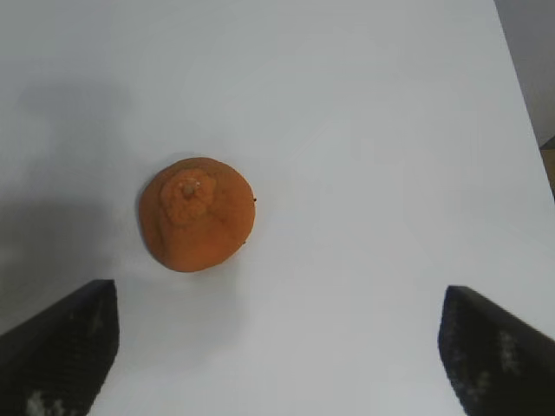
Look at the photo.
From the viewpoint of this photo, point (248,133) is 376 millimetres away.
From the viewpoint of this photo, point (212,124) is 379 millimetres away.
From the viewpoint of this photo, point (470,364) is 106 millimetres away.
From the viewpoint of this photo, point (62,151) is 368 millimetres away.
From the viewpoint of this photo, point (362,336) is 315 millimetres away.
